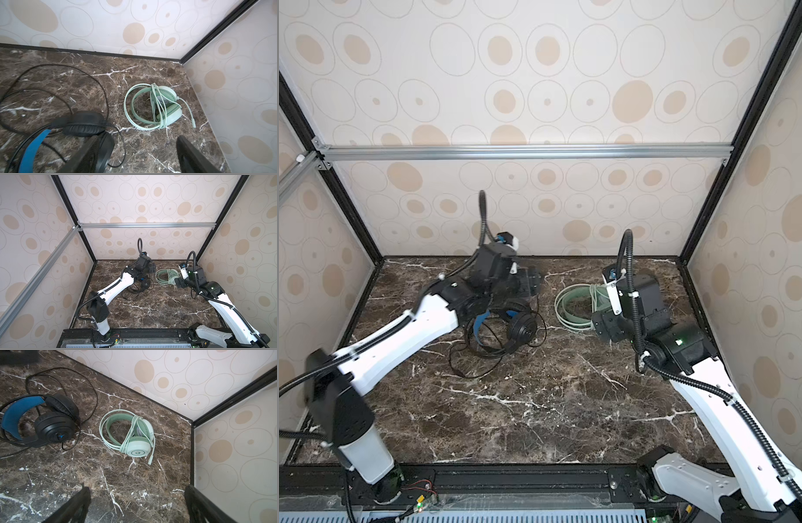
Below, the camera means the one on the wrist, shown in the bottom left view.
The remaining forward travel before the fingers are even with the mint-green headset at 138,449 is 0.216 m.
